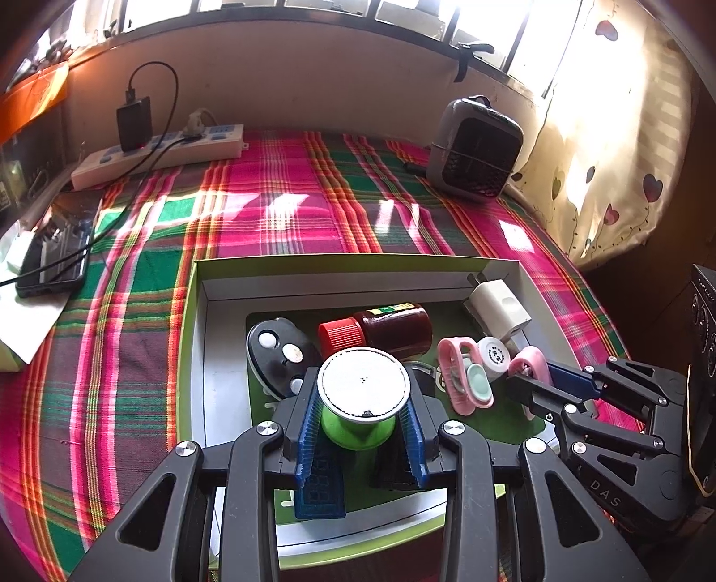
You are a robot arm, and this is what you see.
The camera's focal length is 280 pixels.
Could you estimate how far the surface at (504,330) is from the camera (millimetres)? The surface at (504,330) sits about 165 millimetres away.
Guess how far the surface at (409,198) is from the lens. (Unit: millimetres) It's roughly 302 millimetres from the lens.
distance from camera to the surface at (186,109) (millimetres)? The depth is 292 millimetres.
